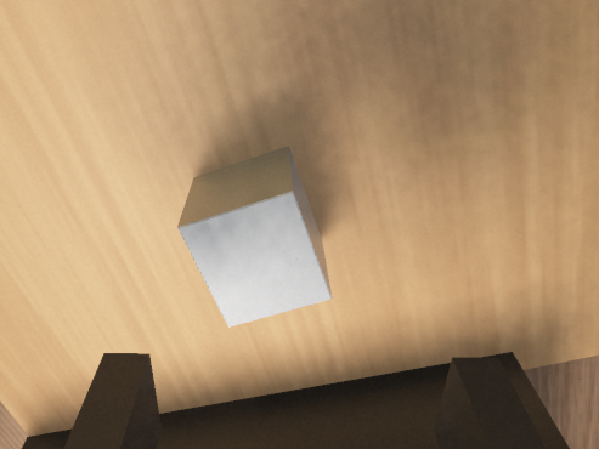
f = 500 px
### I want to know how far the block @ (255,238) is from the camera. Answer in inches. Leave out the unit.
5.5

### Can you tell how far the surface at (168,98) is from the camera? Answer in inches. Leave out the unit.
6.1

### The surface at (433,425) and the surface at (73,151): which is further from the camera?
surface at (433,425)

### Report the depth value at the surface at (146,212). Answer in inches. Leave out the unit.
6.9

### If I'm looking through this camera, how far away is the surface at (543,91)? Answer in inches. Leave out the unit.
6.3

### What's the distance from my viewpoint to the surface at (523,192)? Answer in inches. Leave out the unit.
7.0

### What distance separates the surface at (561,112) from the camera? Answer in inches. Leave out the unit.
6.5

